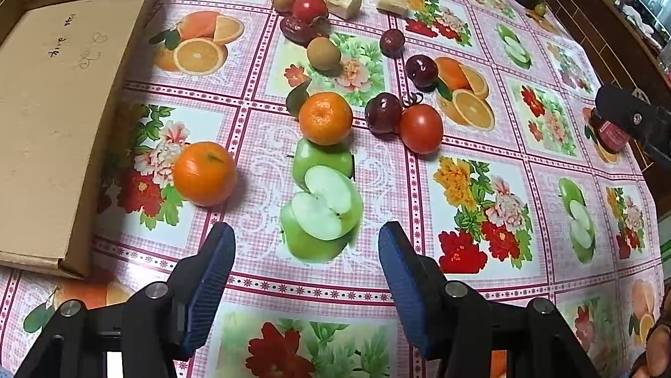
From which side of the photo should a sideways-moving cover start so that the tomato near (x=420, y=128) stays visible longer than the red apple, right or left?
left
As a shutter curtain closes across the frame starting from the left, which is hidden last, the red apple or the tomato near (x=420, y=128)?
the tomato
